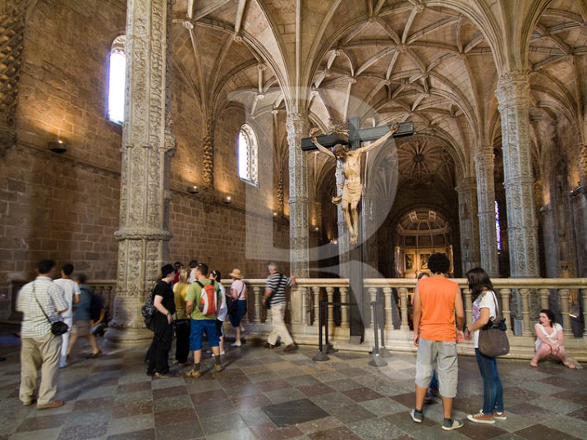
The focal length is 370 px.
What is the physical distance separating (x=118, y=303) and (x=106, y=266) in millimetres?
6073

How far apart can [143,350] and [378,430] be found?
414 cm

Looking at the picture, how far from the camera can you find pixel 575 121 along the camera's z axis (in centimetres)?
1741

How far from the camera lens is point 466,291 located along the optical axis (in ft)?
20.3

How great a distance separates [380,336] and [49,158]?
9500 millimetres

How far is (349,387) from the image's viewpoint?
168 inches

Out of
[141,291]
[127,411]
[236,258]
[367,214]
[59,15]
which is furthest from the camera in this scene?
[367,214]

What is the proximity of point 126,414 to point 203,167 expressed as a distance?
13511 mm

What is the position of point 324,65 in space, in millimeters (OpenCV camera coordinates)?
(1432, -7081, 17111)

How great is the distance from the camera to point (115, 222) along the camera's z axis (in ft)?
38.5

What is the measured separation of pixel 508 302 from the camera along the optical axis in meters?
5.92

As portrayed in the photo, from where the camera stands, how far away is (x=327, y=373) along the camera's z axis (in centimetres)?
486

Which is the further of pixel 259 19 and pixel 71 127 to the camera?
pixel 259 19

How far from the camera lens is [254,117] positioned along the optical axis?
798 inches

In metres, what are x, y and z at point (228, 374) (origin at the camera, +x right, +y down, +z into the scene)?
(-0.83, 1.98, 4.80)

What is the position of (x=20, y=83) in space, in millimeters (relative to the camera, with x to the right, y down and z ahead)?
(-6796, -3410, 9405)

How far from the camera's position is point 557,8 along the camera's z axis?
13.3 metres

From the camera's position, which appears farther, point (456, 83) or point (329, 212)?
point (329, 212)

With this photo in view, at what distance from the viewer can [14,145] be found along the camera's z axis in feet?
29.9

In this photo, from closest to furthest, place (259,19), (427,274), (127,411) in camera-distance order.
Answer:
(127,411), (427,274), (259,19)

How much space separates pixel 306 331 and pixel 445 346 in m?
4.02

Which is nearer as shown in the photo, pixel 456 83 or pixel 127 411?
pixel 127 411

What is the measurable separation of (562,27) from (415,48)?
544 centimetres
